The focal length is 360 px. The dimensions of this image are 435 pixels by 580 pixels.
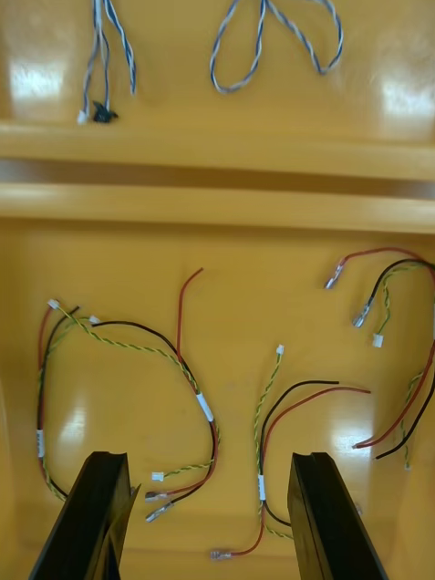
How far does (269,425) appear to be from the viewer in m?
0.259

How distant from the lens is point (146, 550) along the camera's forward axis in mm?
290

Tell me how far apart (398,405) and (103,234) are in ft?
0.761

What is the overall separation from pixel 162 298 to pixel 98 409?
0.096 meters

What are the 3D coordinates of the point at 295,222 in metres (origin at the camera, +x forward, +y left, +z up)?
(0.158, -0.034, 0.030)

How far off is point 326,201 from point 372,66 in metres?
0.104

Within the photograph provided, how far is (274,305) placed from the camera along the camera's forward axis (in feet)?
0.771

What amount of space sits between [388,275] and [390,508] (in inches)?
7.34

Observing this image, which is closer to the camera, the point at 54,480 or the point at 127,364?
the point at 127,364

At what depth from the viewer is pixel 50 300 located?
0.232 meters

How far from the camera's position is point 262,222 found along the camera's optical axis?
0.517 ft

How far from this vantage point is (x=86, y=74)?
0.644 feet

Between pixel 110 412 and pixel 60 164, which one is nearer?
pixel 60 164

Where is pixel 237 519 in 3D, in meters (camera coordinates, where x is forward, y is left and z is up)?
(0.281, -0.016, -0.180)

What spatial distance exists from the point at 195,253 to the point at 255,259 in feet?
0.124

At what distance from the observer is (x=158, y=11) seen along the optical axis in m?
0.189

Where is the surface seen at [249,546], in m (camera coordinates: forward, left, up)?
(0.288, -0.026, -0.207)

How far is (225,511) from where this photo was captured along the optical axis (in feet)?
0.916

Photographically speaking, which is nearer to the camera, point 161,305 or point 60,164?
point 60,164

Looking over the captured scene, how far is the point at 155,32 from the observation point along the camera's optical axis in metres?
0.192

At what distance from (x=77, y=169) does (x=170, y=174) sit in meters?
0.041

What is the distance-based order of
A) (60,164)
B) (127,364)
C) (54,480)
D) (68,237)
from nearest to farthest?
1. (60,164)
2. (68,237)
3. (127,364)
4. (54,480)

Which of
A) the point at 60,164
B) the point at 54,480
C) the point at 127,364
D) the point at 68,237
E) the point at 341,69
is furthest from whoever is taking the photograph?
the point at 54,480
